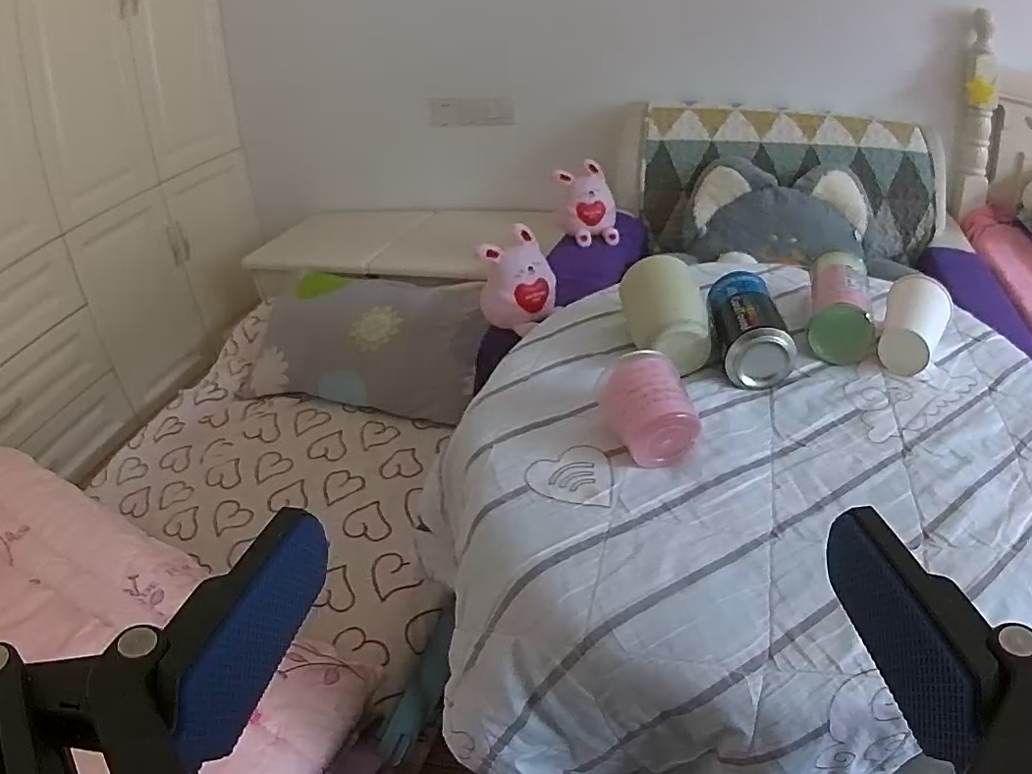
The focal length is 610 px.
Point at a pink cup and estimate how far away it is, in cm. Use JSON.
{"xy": [643, 398], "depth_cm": 43.4}
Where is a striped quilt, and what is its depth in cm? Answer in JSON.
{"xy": [654, 637], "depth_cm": 31.9}
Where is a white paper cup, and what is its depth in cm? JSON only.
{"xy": [916, 301], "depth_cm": 51.9}
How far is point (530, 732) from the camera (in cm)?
35.5
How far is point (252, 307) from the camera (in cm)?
205.4
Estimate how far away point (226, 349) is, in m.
1.49
